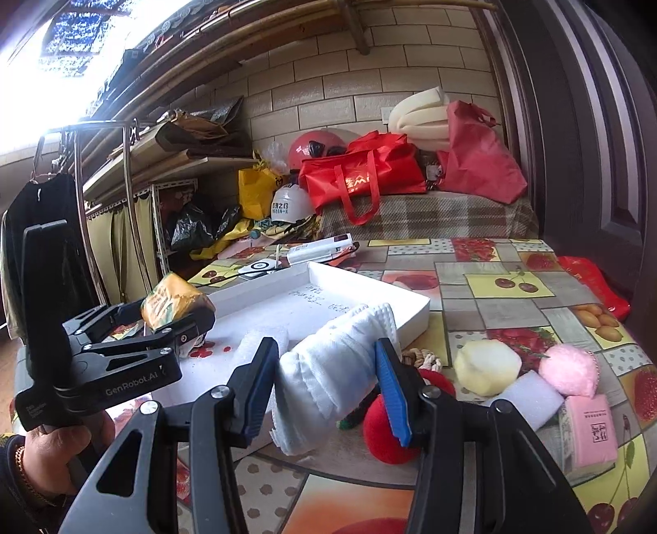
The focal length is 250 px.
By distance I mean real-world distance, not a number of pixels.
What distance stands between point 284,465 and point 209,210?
1146 millimetres

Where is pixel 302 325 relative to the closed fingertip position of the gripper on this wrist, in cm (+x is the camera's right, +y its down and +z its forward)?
(-3.2, 2.7, 20.2)

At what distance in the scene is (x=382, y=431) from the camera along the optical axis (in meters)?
0.13

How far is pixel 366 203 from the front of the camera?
0.76 meters

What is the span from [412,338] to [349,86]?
3.728 feet

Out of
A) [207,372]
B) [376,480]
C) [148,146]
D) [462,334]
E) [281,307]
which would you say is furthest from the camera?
[148,146]

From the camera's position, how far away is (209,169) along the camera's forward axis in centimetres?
100.6

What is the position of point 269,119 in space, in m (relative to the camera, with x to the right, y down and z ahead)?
(-0.285, -0.798, 1.069)

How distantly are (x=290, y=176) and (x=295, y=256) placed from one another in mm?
581

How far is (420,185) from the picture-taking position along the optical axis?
28.92 inches

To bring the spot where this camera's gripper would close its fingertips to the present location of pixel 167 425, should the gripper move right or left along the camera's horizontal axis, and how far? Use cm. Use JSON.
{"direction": "left", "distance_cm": 5.4}

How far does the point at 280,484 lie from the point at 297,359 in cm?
11.4

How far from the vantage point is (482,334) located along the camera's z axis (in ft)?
0.86

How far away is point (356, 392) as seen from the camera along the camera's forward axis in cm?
10.6

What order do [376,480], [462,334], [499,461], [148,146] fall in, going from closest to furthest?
[499,461] < [376,480] < [462,334] < [148,146]

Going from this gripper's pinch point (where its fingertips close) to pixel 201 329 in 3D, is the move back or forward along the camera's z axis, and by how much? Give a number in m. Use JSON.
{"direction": "forward", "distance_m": 0.037}

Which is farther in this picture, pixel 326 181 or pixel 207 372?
pixel 326 181

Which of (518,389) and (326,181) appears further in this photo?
(326,181)

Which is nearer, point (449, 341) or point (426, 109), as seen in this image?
point (449, 341)

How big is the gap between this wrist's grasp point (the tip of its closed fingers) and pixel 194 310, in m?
0.10

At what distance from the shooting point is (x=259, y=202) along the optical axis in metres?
0.99

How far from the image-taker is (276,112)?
1.05 meters

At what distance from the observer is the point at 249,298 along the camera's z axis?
39.9 cm

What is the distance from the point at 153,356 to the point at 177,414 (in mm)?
58

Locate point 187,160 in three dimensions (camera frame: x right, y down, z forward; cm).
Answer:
(-50.3, -42.5, 74.6)

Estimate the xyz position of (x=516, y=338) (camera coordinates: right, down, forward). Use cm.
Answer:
(23.0, 7.2, 23.6)

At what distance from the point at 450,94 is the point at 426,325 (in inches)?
42.51
